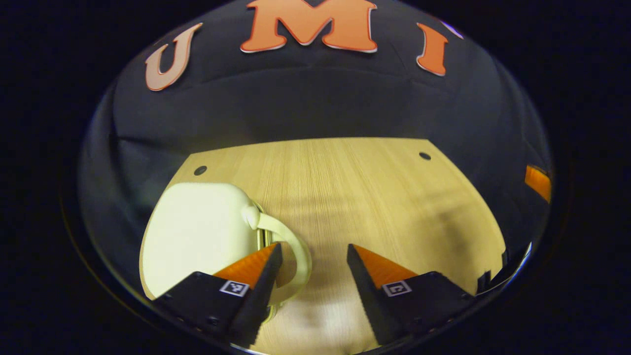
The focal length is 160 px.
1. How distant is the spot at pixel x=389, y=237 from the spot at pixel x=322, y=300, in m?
Roughly 0.21m in a straight line.
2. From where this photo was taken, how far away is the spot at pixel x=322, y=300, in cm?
Close to 22cm.
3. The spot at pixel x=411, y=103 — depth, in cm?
The spot at pixel x=411, y=103 sits about 46cm away.
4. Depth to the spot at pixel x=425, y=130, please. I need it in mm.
Estimated at 564mm.
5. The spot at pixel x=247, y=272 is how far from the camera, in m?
The spot at pixel x=247, y=272 sits about 0.08m away.
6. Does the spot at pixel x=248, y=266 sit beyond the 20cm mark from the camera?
nope
